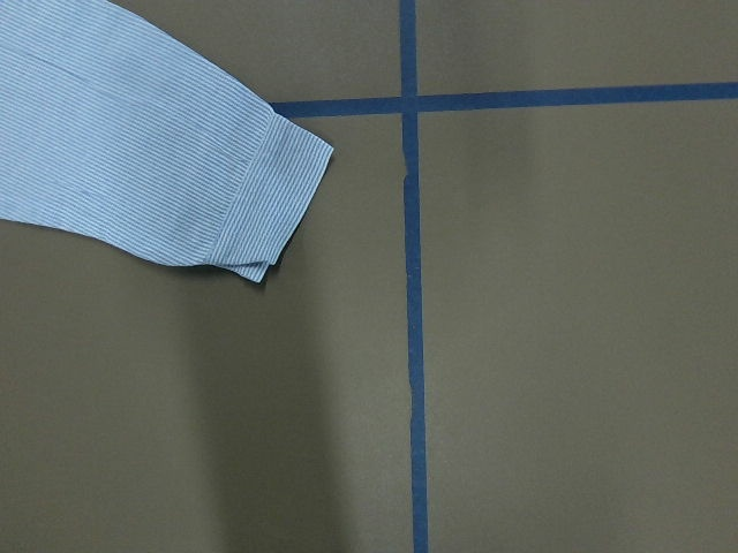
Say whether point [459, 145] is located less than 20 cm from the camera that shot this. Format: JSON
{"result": false}
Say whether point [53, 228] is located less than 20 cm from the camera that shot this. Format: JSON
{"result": false}
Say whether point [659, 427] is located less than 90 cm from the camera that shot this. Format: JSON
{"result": true}
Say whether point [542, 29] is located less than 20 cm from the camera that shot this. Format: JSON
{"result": false}
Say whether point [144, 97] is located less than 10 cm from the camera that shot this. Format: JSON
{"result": false}
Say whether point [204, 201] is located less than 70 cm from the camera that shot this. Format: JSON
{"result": true}
